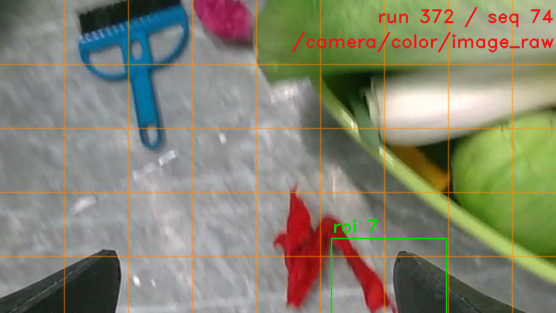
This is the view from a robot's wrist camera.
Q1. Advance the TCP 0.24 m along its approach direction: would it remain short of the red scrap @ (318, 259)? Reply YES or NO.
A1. NO

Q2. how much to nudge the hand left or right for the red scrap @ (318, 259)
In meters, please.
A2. right 0.04 m

